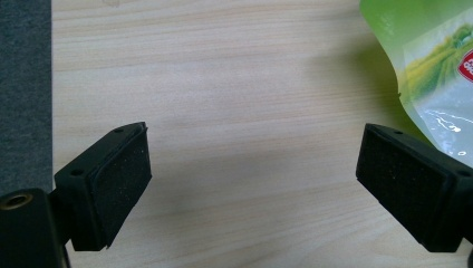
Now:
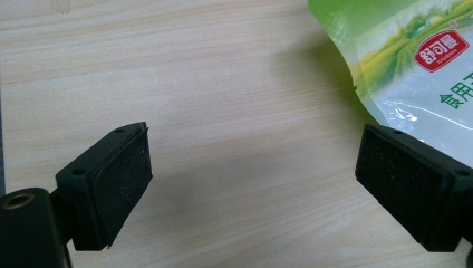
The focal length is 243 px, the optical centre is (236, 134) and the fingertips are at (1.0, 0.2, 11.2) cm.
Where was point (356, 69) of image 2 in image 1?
[402, 76]
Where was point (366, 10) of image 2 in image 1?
[416, 16]
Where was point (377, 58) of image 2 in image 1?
[423, 66]
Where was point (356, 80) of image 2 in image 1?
[401, 87]
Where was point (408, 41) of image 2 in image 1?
[453, 51]
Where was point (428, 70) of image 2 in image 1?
[472, 82]
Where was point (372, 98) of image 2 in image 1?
[414, 106]
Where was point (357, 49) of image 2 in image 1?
[405, 56]
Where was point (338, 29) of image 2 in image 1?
[388, 35]
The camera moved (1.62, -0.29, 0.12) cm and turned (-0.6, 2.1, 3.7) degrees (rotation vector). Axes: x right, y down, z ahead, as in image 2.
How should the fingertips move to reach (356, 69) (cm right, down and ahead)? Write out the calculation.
In image 1: (402, 76)
Lens distortion: small
With the camera's turn undone = (402, 76) rotated by (0.6, -2.1, -3.7) degrees = (386, 65)
Disparity in x = 386 - 356 = 30 px
Pixels from centre = 386 - 236 = 150 px
Depth = (focal length * move right - pixels from centre * move ahead) / disparity = (243 * 1.62 - 150 * 0.12) / 30 = (393.66 - 18) / 30 = 375.66 / 30 = 12.5 cm
Right of the camera = (x - centre x) * depth / focal length = (356 - 236) * 12.5 / 243 = 6.2 cm
Down from the camera = (y - centre y) * depth / focal length = (69 - 134) * 12.5 / 243 = -3.3 cm
From the fingertips = (right, down, depth) - fingertips = (6.2, -3.3, 12.5) - (1.0, 0.2, 11.2) = (5.2, -3.5, 1.3) cm
Would closing now pinch that exact spot? no
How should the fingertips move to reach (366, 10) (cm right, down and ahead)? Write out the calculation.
In image 1: (416, 16)
Lens distortion: small
With the camera's turn undone = (416, 16) rotated by (0.6, -2.1, -3.7) degrees = (396, 5)
Disparity in x = 396 - 366 = 30 px
Pixels from centre = 396 - 236 = 160 px
Depth = (focal length * move right - pixels from centre * move ahead) / disparity = (243 * 1.62 - 160 * 0.12) / 30 = (393.66 - 19.2) / 30 = 374.46 / 30 = 12.5 cm
Right of the camera = (x - centre x) * depth / focal length = (366 - 236) * 12.5 / 243 = 6.7 cm
Down from the camera = (y - centre y) * depth / focal length = (10 - 134) * 12.5 / 243 = -6.4 cm
From the fingertips = (right, down, depth) - fingertips = (6.7, -6.4, 12.5) - (1.0, 0.2, 11.2) = (5.7, -6.6, 1.3) cm
Would closing now pinch that exact spot? no
